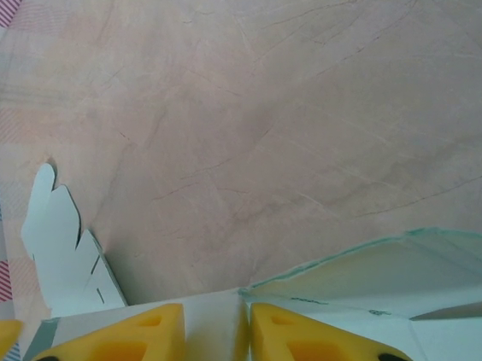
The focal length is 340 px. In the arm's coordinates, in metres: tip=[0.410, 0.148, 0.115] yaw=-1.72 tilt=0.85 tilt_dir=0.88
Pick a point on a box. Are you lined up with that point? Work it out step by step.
Box: at (368, 278)
Where the gripper would land if lowered vertically: (215, 320)
Offset right in the picture: about 0.006 m
Offset up in the picture: about -0.008 m (measured in the arm's xy plane; from this camera angle, the point appears above the landing spot)
Picture right, in the arm's axes = (cos(yaw), sin(yaw)) = (cos(-1.72), sin(-1.72)) = (-0.149, -0.989)
Picture up, in the arm's axes = (-sin(yaw), cos(yaw)) = (0.989, -0.149)
Move = offset right * picture right + offset up * picture up = 0.006 * (-0.149, -0.989) + (-0.008) * (0.989, -0.149) = (-0.009, -0.005) m
New position = tip + move = (0.410, 0.148) + (-0.009, -0.005) = (0.401, 0.143) m
Length of the move = sqrt((-0.009)^2 + (-0.005)^2) = 0.010 m
Lined up (within 0.02 m)? 0.010 < 0.02, so yes
